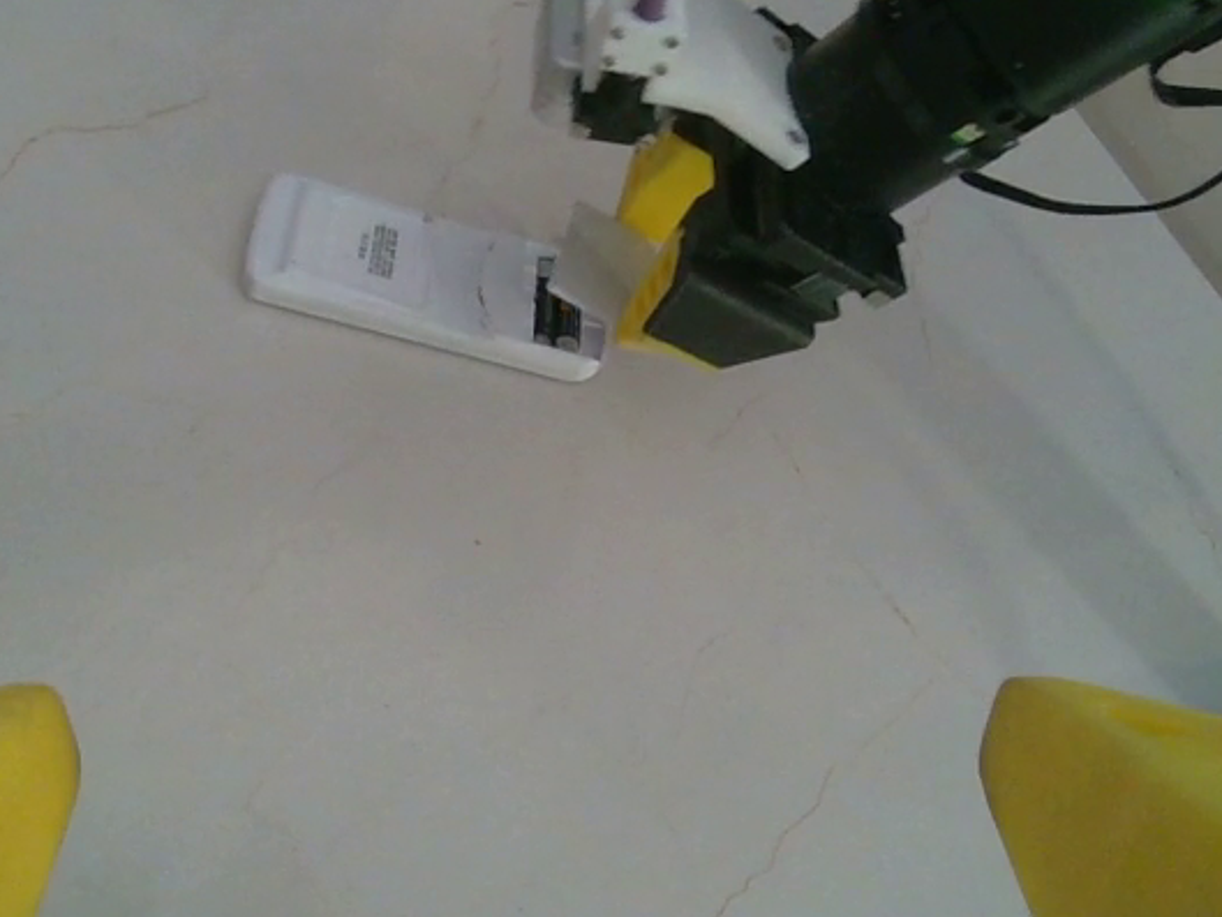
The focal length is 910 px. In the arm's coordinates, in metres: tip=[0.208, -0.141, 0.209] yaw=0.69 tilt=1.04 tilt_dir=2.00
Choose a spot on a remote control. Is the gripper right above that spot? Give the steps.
Remote control: pixel (410, 278)
Going straight down, the gripper lands at: (250, 854)
Error right in the image ≈ 0.030 m
Error up in the image ≈ 0.193 m
Image right, in the arm's axes = (cos(yaw), sin(yaw)) = (cos(0.69), sin(0.69)) = (0.771, 0.637)
Image up, in the arm's axes = (-sin(yaw), cos(yaw)) = (-0.637, 0.771)
Move = error right × image right + error up × image up = 0.030 × (0.771, 0.637) + 0.193 × (-0.637, 0.771) = (-0.100, 0.168) m
New position = tip + move = (0.208, -0.141) + (-0.100, 0.168) = (0.108, 0.027) m
Distance to move = √((-0.100)² + 0.168²) = 0.196 m
Lined up (within 0.02 m)? 0.196 ≥ 0.02, so no
